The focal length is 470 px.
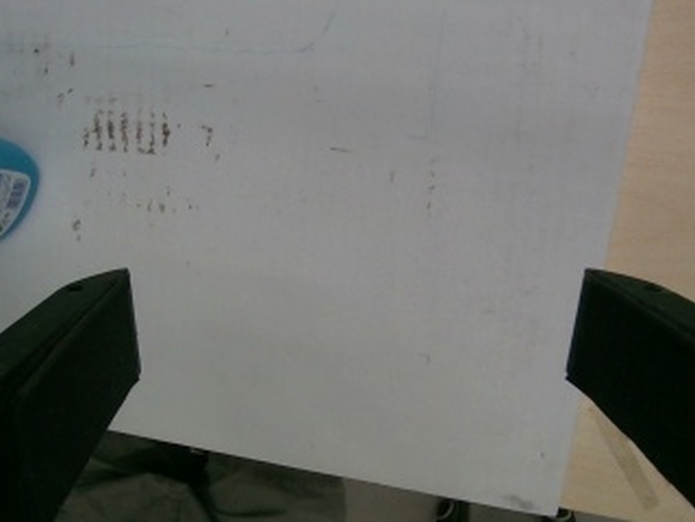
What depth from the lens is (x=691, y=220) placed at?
32.9cm

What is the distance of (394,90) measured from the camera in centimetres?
32.2

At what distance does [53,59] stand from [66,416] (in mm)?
377

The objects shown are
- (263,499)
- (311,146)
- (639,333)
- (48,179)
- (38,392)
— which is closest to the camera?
(38,392)

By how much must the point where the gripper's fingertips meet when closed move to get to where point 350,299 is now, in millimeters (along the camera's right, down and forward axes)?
(2, 21, 226)

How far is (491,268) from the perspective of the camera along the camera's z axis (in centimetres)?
32.8

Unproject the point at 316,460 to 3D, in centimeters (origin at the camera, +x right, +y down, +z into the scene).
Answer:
(-2.4, 14.9, 35.3)

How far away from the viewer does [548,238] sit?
1.058 ft

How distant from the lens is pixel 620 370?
0.289 feet

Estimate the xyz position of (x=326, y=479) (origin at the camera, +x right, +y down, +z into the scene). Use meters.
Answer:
(-0.020, 0.206, 0.446)

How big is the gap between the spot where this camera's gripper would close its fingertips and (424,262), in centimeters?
22.6

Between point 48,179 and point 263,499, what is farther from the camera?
point 263,499

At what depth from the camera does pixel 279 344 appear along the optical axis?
0.348 metres

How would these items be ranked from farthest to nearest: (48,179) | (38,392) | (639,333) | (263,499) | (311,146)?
(263,499)
(48,179)
(311,146)
(639,333)
(38,392)

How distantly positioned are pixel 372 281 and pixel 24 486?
0.285 m

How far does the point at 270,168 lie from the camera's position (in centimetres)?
33.5

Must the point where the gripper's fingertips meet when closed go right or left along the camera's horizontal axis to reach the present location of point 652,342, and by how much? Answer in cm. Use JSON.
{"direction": "right", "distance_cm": 5.0}

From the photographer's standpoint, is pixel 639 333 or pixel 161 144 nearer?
pixel 639 333

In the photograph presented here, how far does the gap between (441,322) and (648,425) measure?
0.253 m

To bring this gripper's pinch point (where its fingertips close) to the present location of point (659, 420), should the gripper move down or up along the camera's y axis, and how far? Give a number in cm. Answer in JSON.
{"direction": "down", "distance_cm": 1.9}

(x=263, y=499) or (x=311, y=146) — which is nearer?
(x=311, y=146)

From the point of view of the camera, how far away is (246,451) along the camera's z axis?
14.14 inches

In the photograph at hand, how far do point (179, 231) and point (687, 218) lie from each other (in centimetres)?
35.1

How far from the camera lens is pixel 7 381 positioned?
0.057 meters

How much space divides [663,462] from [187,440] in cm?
35.2

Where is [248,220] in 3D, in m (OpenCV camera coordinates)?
(-0.073, -0.029, 0.341)

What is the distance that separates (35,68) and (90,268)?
0.528 ft
